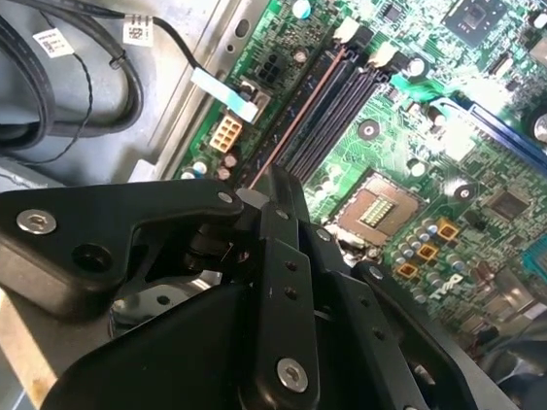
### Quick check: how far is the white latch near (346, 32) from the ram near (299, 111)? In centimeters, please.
4.1 centimetres.

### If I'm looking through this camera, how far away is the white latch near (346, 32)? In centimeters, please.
17.0 centimetres.

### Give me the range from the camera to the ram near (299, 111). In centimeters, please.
17.2 centimetres.

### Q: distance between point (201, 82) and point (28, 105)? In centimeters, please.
10.9 centimetres.

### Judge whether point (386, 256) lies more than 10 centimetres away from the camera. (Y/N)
Y.

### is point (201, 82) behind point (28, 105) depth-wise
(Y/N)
N.

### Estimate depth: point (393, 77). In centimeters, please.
19.8 centimetres.

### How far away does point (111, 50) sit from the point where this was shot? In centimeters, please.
19.0 centimetres.

